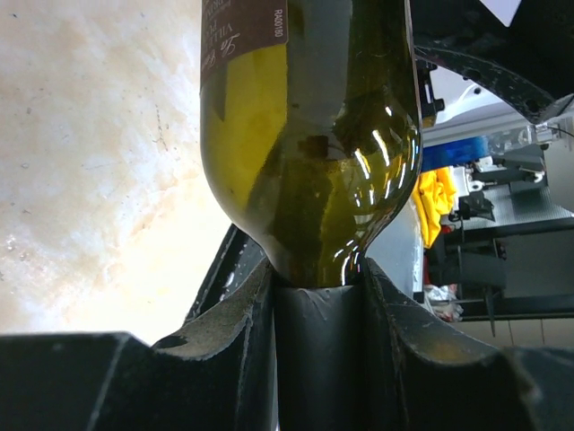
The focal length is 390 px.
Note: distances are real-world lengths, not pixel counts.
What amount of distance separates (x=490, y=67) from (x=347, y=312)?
14.5 centimetres

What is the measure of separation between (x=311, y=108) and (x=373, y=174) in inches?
0.97

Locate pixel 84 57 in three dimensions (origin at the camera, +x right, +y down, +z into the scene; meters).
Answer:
(-0.117, -0.092, 0.235)

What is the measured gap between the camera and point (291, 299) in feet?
0.372

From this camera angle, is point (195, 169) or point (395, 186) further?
point (195, 169)

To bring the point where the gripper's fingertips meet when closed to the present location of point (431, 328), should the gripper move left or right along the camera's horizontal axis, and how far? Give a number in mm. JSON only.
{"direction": "right", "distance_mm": 18}

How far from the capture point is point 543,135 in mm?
930

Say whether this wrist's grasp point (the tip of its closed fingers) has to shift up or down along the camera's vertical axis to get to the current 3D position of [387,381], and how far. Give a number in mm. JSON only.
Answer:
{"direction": "down", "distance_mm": 19}

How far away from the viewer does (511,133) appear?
2.445ft

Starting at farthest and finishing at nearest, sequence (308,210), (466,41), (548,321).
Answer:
(548,321) → (466,41) → (308,210)

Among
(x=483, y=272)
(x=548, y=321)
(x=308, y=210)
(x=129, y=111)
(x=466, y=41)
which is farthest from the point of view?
(x=548, y=321)

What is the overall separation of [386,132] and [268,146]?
3.3 cm

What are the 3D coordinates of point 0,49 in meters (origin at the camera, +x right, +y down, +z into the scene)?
(-0.137, -0.080, 0.197)

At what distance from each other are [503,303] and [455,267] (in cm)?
112.5

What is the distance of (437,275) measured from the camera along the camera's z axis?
3.552 metres

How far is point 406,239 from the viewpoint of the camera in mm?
835

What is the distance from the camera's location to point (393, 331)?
8.1 cm

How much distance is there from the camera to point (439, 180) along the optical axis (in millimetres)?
983

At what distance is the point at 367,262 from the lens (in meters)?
0.134

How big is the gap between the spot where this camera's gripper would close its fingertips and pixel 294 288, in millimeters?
36

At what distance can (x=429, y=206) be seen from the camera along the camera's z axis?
97.9cm

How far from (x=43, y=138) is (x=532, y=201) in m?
5.314

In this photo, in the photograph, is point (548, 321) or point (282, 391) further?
point (548, 321)

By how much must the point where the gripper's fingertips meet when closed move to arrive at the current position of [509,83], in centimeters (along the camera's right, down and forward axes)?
(9.5, -8.4, 3.0)

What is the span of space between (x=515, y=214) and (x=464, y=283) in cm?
163.8

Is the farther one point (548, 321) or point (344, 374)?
point (548, 321)

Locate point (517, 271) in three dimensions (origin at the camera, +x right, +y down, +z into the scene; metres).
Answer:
(2.626, 0.641, 4.196)
